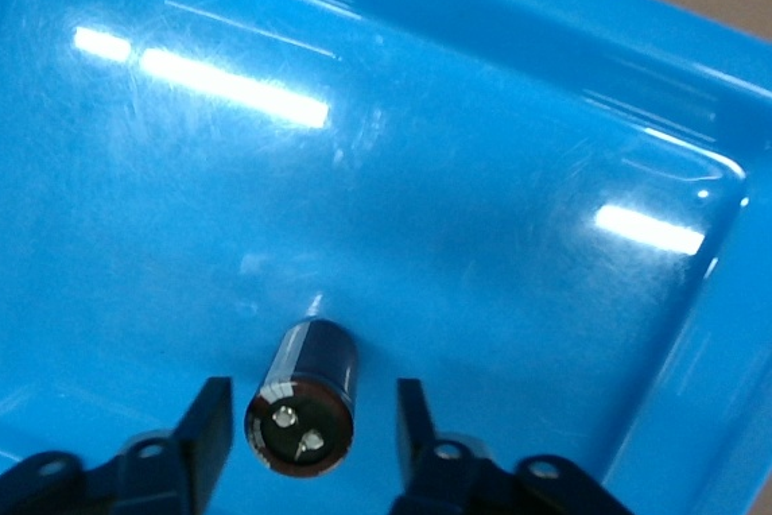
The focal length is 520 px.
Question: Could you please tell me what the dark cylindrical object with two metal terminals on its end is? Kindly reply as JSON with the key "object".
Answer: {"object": "capacitor"}

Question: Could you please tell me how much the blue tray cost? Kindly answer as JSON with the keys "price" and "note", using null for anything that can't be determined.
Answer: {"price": null, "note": "The price can't be told from the photo."}

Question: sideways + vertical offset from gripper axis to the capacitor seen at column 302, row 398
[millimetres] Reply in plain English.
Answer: Getting the TCP in line with the capacitor seen at column 302, row 398 takes 1 millimetre left and 20 millimetres up.

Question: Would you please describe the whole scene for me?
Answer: A shiny, scuffed blue tray fills most of the view, with bright reflections of lights on its surface. A dark cylindrical capacitor lies in it near the bottom, between two black gripper fingers. A little of a brownish surface shows beyond the tray at the right-hand corners.

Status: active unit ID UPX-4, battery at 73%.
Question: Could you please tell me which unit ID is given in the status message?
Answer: The unit ID is UPX-4.

